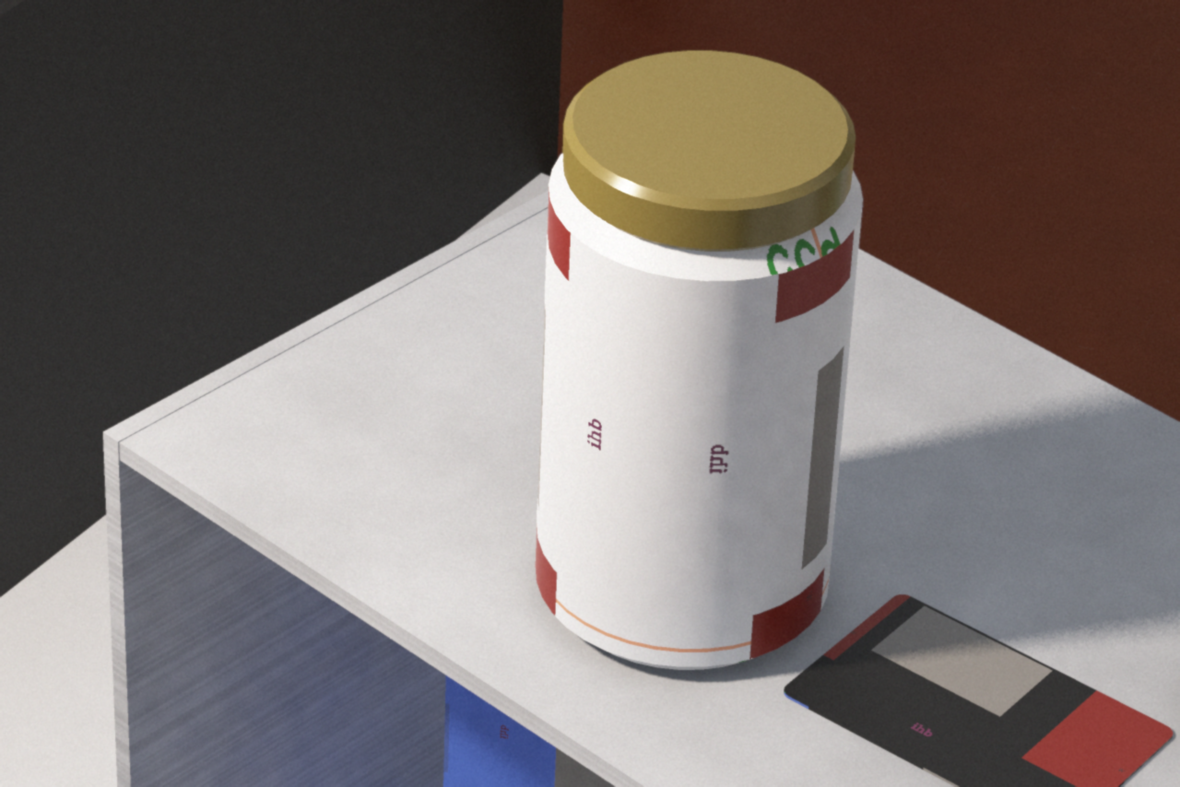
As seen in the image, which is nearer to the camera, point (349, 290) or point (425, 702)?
point (425, 702)

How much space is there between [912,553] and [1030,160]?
7.593 feet

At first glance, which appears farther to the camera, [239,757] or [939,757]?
[239,757]

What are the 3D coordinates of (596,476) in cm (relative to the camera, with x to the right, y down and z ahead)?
(0.2, 2.1, 105.3)

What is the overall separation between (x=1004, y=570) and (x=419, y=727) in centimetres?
26.8

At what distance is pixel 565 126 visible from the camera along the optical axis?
1.026 metres

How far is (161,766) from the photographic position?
1.236m

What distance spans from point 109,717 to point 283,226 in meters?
0.222

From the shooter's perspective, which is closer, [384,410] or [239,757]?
[384,410]

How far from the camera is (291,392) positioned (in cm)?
117.7

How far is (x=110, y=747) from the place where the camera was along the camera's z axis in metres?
1.454

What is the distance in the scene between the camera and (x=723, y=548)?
1056 mm

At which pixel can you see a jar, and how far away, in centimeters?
[695, 358], 102.1 centimeters

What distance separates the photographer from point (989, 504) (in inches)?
45.17

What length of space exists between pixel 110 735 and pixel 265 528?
351 mm

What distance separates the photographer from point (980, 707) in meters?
1.077

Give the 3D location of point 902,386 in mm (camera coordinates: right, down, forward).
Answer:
(88, -2, 1190)

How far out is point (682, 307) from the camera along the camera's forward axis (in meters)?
1.012
